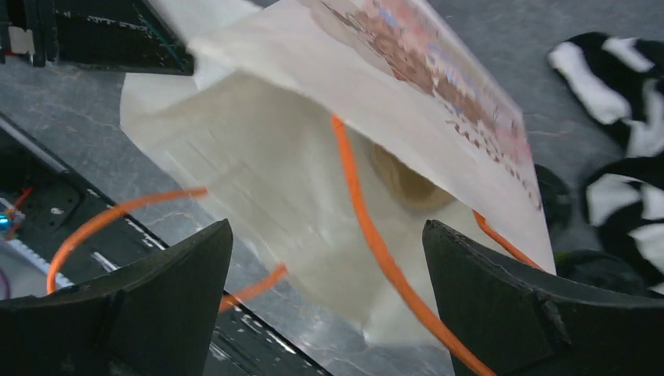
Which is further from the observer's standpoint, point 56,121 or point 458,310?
point 56,121

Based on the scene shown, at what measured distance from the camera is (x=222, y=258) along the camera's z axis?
0.445ft

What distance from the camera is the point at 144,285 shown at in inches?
3.12

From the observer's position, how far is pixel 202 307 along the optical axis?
4.45 inches

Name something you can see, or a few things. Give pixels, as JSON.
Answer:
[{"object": "paper bag", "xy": [274, 157]}]

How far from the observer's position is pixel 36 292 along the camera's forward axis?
461mm

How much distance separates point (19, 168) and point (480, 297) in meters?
0.586

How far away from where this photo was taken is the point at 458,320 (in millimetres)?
109

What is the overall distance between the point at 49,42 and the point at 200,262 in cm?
12.3

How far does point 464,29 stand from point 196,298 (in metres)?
0.490

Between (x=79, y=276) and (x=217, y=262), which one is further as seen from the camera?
(x=79, y=276)

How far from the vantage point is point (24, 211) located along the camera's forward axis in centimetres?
46.0

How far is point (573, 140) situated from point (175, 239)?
55.4cm

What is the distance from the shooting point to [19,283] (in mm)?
462

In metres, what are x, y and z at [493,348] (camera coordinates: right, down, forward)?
(0.042, 0.041, 0.086)

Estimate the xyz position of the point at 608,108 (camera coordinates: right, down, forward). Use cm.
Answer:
(35.5, -10.3, 42.8)

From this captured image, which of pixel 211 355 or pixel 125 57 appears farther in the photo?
pixel 211 355

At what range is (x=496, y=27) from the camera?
45.9 cm
